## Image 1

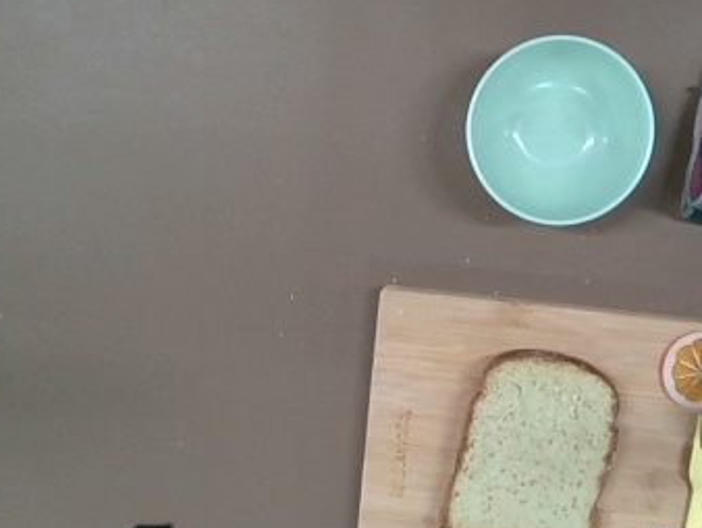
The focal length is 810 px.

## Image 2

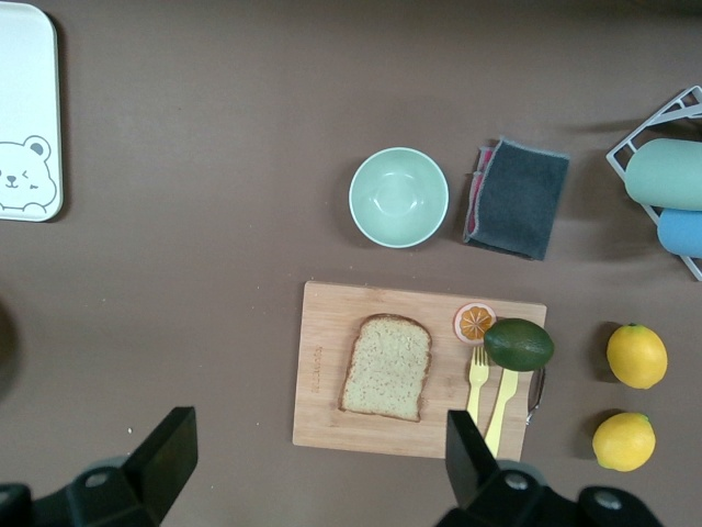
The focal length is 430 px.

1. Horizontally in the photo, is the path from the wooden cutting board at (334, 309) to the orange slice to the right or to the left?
Right
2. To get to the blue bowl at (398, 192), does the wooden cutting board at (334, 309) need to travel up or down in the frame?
Up
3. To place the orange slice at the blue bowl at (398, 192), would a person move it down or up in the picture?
Up
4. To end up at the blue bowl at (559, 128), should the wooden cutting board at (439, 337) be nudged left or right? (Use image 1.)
Right
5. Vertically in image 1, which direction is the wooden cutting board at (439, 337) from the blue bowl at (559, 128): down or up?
Down
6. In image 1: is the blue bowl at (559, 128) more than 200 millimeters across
No
